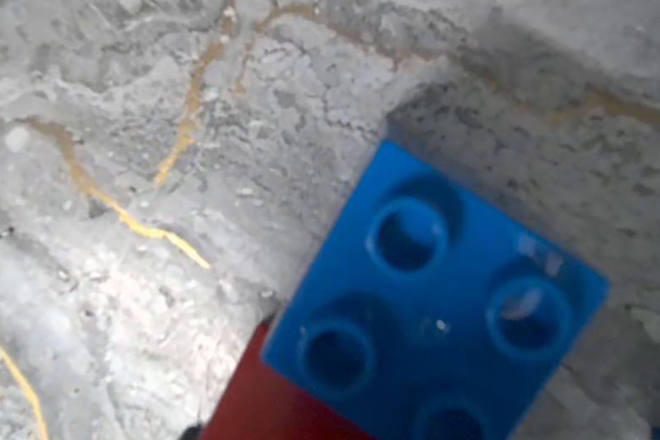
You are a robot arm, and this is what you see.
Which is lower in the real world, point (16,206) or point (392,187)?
point (16,206)

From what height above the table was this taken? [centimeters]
10.6 cm

